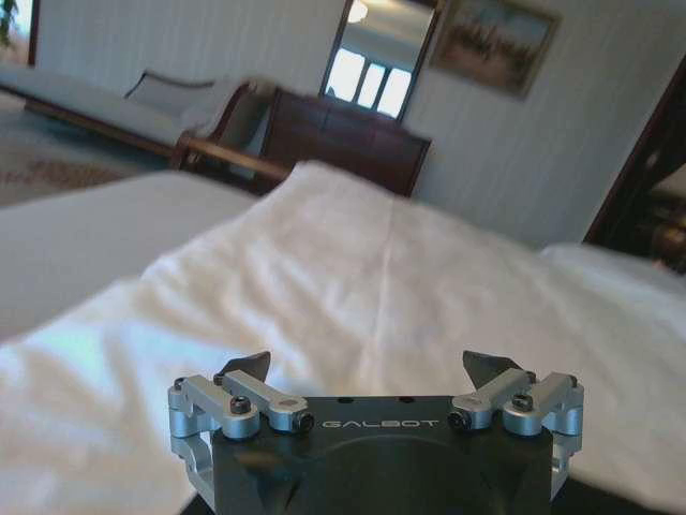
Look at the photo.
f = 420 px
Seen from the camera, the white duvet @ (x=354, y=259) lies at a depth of 0.7 m.
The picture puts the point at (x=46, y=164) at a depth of 2.5 m.
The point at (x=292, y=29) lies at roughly 3.2 m from the camera.
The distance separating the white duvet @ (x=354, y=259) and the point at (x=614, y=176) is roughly 3.5 m.
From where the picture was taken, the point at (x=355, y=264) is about 0.7 m away.
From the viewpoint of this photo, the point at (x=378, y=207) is 1.2 m away.
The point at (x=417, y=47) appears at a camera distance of 3.2 m.
